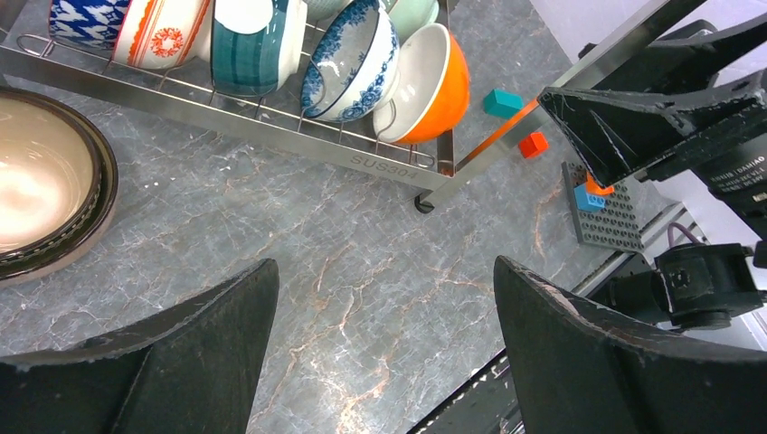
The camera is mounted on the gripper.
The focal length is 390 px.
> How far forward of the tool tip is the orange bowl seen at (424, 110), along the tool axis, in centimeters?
Roughly 19.8 centimeters.
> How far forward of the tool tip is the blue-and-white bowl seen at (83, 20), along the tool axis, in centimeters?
Roughly 18.5 centimeters.
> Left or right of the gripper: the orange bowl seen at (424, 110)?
right
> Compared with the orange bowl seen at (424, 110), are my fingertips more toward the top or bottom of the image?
The fingertips are nearer the bottom of the image than the orange bowl seen at (424, 110).
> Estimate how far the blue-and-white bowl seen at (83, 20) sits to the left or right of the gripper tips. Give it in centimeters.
Roughly 20.0 centimeters left.
